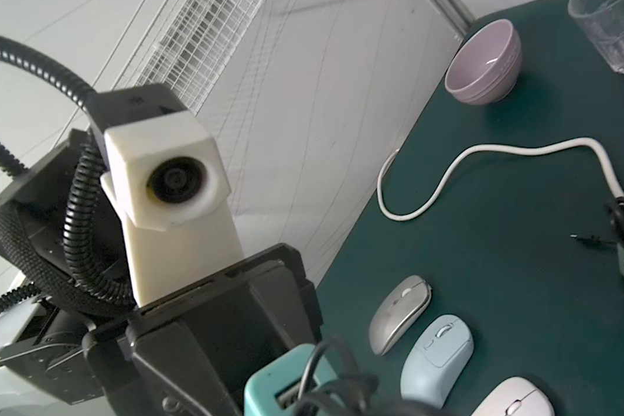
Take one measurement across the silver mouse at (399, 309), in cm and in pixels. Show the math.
Actual span ~ 10.5 cm
Opposite edges: (370, 343), (425, 281)
Span in pixels = sqrt((425 - 370)**2 + (343 - 281)**2) = 83 px
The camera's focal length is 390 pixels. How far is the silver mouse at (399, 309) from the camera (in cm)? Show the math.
Distance = focal length * actual span / span in pixels = 390 * 10.5 / 83 = 49.3 cm
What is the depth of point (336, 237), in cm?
79.4
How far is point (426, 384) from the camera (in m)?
0.40
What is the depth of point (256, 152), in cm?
69.0
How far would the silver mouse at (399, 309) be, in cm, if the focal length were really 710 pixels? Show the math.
Distance = focal length * actual span / span in pixels = 710 * 10.5 / 83 = 89.8 cm
